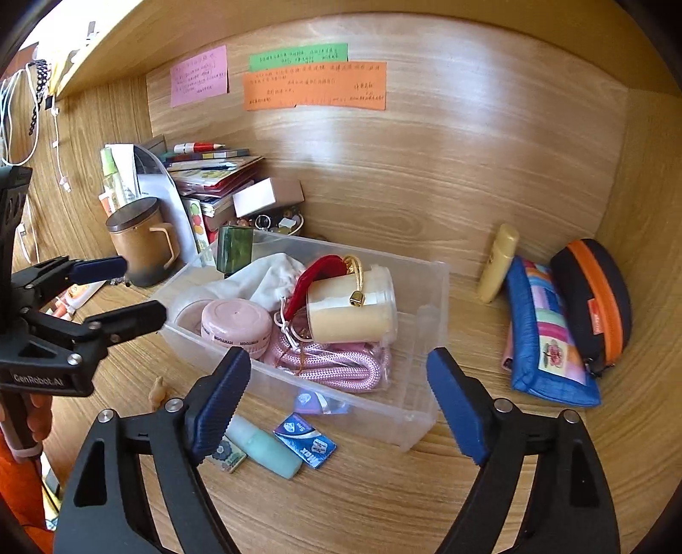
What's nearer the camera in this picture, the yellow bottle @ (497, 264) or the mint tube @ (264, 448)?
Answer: The closer one is the mint tube.
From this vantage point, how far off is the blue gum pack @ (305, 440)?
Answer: Approximately 18.0cm.
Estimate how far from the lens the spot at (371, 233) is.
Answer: About 37.3cm.
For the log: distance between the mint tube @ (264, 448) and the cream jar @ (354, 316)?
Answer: That's roughly 12.7cm.
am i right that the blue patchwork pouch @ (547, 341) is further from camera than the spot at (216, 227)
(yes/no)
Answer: no
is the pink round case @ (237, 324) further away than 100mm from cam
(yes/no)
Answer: yes
